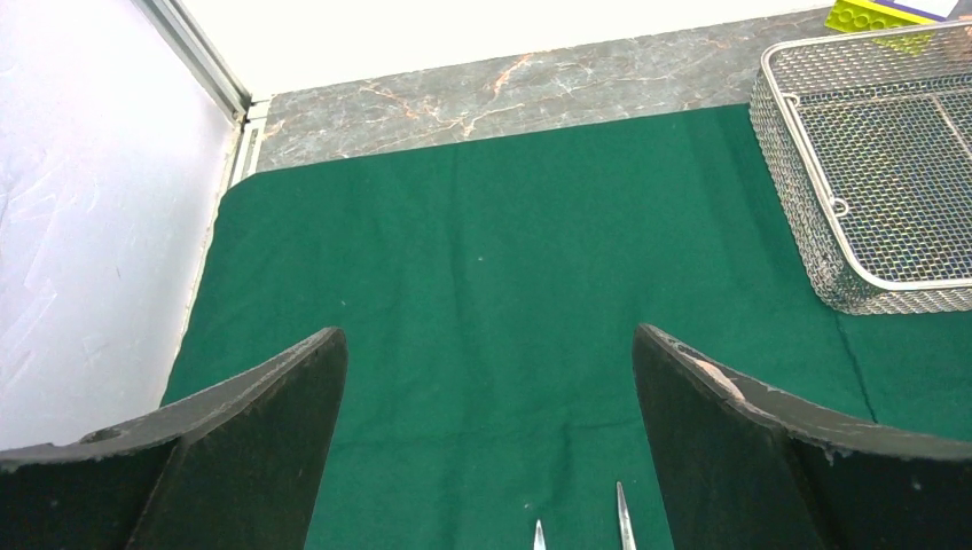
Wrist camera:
For alignment with the tweezers, what lateral step should the arm take?
[A] right by 9.3 centimeters
[B] left by 9.3 centimeters
=> A
What distance along the pointing axis separates the jaws from the tweezers?
=> 1.6 centimeters.
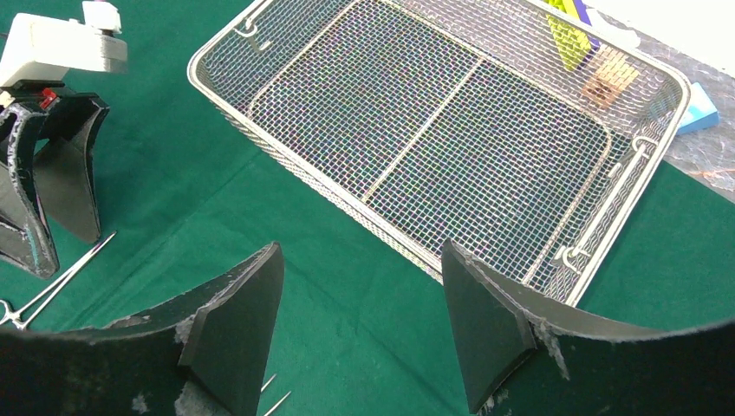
For alignment with the blue block, what lateral step should the arm take?
[A] right by 29.7 centimeters
[B] left by 29.7 centimeters
=> A
What distance along the pointing axis separates the jaws from the blue block?
[A] 26.7 centimeters
[B] 18.9 centimeters
=> B
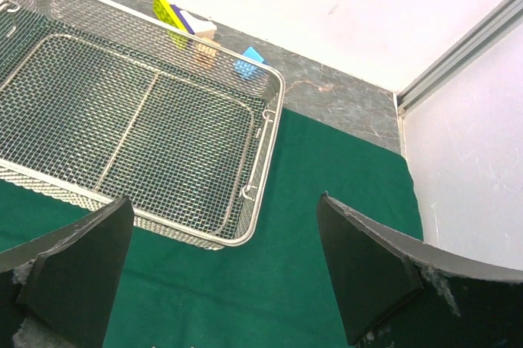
For alignment with the blue block at pixel (246, 69), what lateral step should the arm take?
[A] right by 2.7 centimeters
[B] left by 2.7 centimeters
=> A
What distance along the pointing axis separates the jaws from the blue block at pixel (246, 69)?
[A] 62.4 centimeters
[B] 15.1 centimeters
[C] 7.4 centimeters
[D] 30.7 centimeters
=> D
